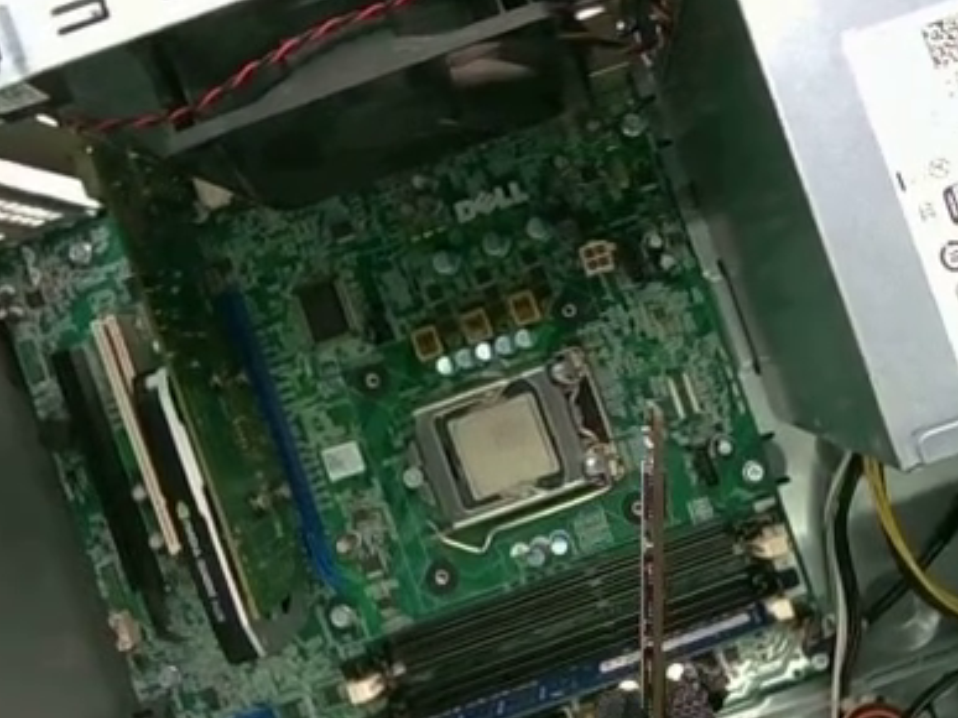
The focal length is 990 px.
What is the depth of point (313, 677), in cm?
35.2
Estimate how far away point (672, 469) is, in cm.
35.3
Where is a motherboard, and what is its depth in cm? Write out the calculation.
Position in the image: (342, 422)
Edge pixels: (83, 535), (725, 340)
Size in pixels = sqrt((725 - 83)^2 + (535 - 340)^2) = 671 px
Actual size: about 24.2 cm
Depth = focal length * actual size / size in pixels = 990 * 24.2 / 671 = 35.7 cm
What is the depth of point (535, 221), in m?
0.34
